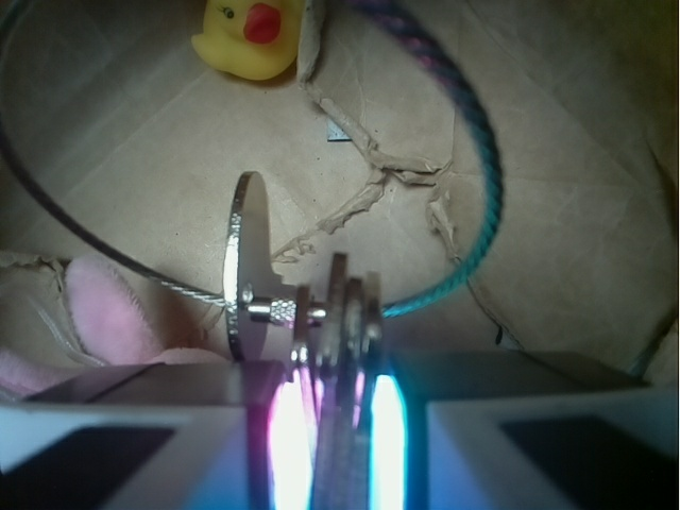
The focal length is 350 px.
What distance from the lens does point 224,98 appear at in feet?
0.36

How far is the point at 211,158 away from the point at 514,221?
9.3cm

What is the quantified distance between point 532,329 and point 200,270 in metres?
0.10

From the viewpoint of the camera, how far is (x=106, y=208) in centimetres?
11.0

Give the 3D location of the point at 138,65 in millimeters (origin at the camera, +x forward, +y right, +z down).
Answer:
(109, -60, -64)

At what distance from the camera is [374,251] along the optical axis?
0.10m

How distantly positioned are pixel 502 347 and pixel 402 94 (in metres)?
0.08

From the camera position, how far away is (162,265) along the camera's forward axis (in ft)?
0.35

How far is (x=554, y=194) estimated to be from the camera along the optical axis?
9.9 centimetres

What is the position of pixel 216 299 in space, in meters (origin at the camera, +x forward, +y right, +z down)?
(0.105, -0.032, 0.012)

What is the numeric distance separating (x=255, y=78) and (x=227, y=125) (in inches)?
0.66

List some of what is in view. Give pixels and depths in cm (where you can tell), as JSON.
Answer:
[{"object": "silver keys", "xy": [340, 308]}, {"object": "blue-green cord", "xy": [492, 182]}, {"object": "duck", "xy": [247, 37], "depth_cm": 9.1}]

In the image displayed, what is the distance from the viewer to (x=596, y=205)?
0.10m

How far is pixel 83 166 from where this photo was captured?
0.364 feet

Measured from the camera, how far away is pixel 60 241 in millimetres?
110
